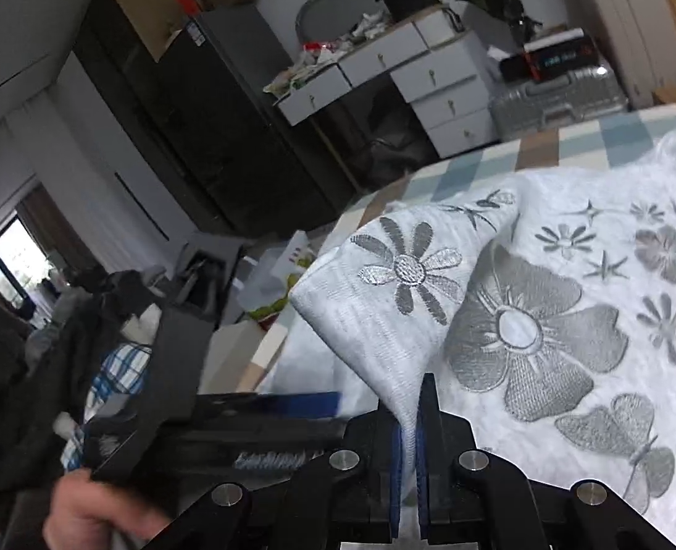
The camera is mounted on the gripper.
**Is there a dark cabinet in view? Return a boolean.**
true

**what depth is the spot at pixel (364, 461) at
(Unit: millimeters)**
80

**Can you see a silver suitcase? Return a boolean.**
true

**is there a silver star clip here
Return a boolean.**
false

